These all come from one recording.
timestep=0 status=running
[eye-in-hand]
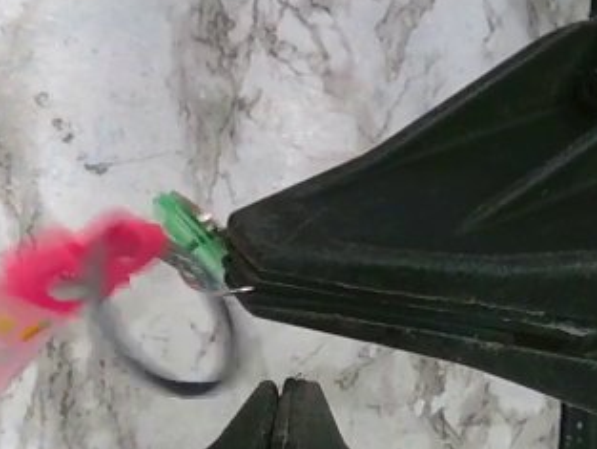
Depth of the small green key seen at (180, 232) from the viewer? approximately 13.2 cm
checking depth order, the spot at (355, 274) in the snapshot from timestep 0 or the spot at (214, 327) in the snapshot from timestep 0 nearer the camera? the spot at (355, 274) in the snapshot from timestep 0
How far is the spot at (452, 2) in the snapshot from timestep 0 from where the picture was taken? approximately 39.3 cm
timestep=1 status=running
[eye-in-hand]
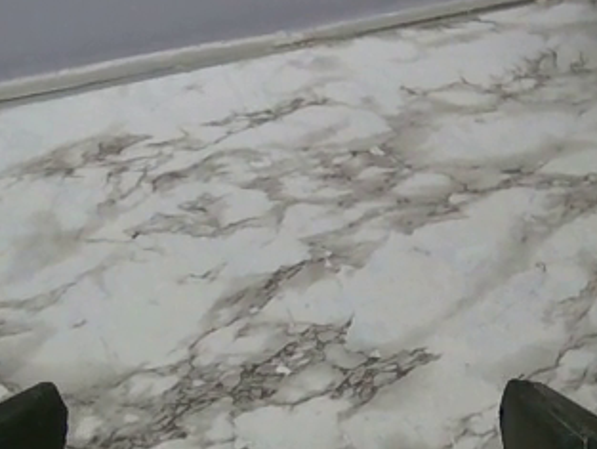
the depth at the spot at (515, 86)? approximately 62.2 cm
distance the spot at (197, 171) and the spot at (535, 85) approximately 28.8 cm
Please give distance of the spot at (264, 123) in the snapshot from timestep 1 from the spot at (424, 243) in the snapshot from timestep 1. approximately 16.7 cm
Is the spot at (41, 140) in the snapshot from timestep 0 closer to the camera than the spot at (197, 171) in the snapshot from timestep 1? yes
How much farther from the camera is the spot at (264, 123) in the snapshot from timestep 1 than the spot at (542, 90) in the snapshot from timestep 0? 44.6 cm
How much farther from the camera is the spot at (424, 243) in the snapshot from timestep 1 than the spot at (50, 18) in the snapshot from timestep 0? 16.4 cm
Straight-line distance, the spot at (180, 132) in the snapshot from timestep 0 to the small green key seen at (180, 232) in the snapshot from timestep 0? approximately 21.9 cm
